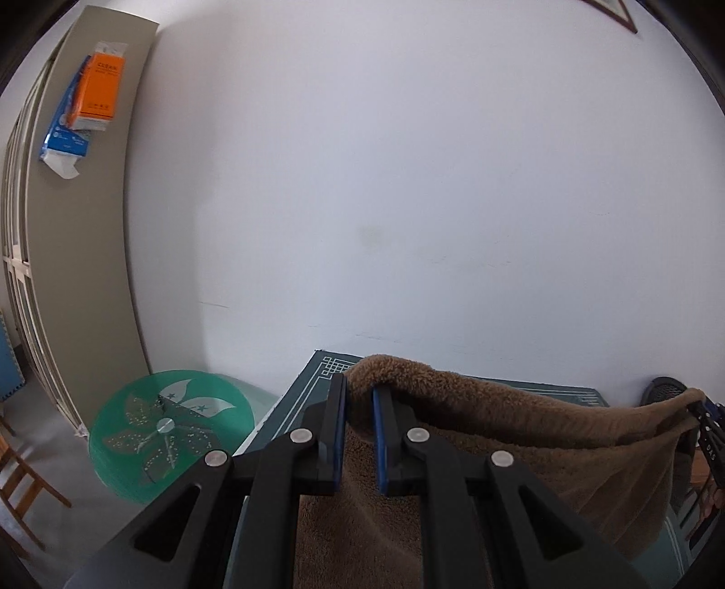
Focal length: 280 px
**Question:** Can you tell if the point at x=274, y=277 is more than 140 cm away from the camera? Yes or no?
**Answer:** No.

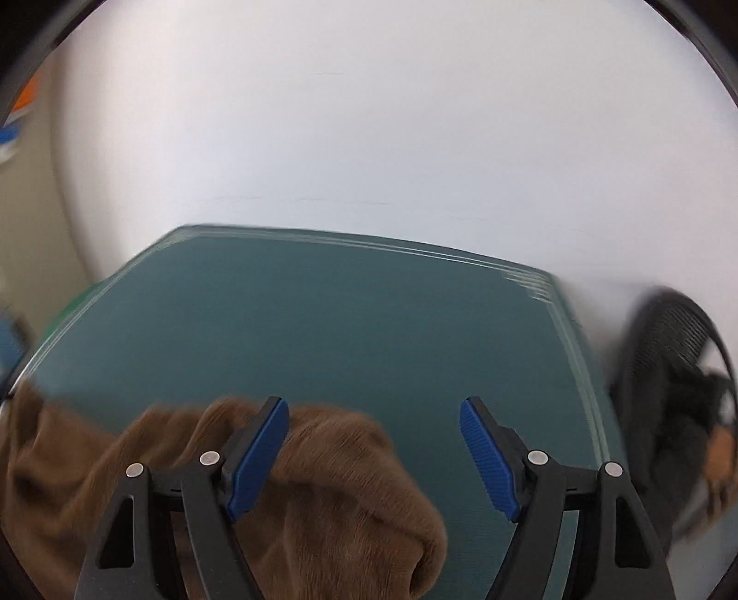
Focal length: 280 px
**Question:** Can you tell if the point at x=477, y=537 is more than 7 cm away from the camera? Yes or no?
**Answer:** Yes.

